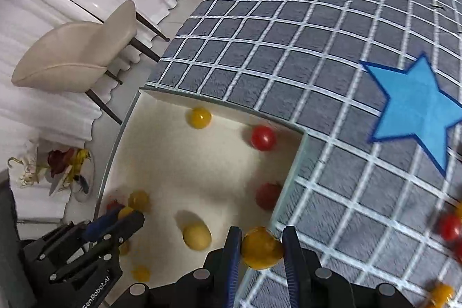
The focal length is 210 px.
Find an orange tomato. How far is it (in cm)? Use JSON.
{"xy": [261, 247], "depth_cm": 10.4}
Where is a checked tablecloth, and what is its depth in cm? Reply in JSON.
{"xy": [335, 89], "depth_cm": 17.8}
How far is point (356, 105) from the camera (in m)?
0.171
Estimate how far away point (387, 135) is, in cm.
16.0
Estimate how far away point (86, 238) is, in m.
0.141
